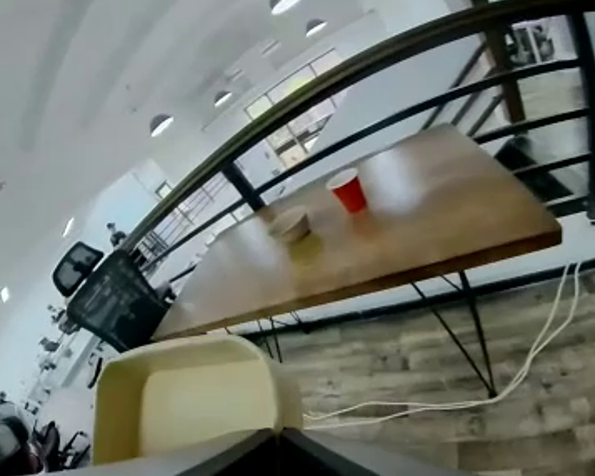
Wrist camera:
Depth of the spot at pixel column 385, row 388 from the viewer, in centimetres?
86.6 centimetres

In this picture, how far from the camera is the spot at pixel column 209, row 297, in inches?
24.1 inches

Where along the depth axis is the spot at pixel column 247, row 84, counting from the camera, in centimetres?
636.7 centimetres

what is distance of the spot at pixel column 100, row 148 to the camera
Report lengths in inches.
170.7 inches

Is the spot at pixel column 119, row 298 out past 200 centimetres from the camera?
No

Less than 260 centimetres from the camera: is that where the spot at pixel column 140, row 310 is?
Yes

